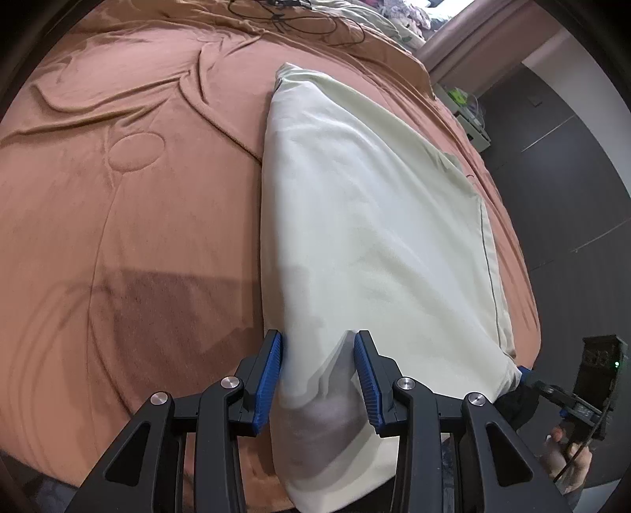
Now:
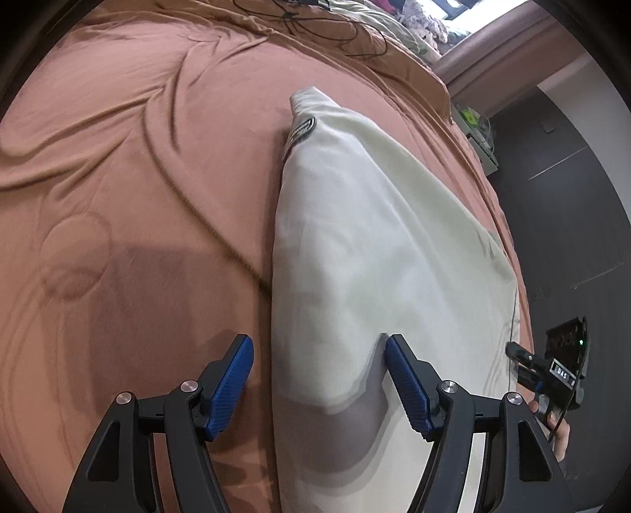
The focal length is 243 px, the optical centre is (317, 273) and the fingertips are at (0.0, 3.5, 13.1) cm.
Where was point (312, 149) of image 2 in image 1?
[286, 97]
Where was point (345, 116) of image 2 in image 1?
[311, 76]
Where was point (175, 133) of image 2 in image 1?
[204, 95]
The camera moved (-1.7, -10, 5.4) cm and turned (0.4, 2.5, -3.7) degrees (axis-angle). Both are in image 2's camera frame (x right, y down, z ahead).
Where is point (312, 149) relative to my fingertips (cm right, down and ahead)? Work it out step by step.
Same point in image 1: (286, 97)
Lens distortion: too large to triangulate
Estimated depth: about 12.6 cm
Right of the camera: about -0.3 cm
Down from the camera: about -7.1 cm
Offset = (right, down, depth) - fingertips = (-0.3, -7.1, 12.6) - (0.0, 3.5, 13.1) = (-0.3, -10.6, -0.5) cm
Would the fingertips close on that exact spot? no
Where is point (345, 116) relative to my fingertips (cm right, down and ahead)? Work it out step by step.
Same point in image 1: (311, 76)
Lens distortion: too large to triangulate
Estimated depth: about 14.0 cm
Right of the camera: about 1.9 cm
Down from the camera: about -10.8 cm
Offset = (right, down, depth) - fingertips = (1.9, -10.8, 14.0) - (0.0, 3.5, 13.1) = (1.9, -14.3, 0.9) cm
Would the fingertips close on that exact spot? no
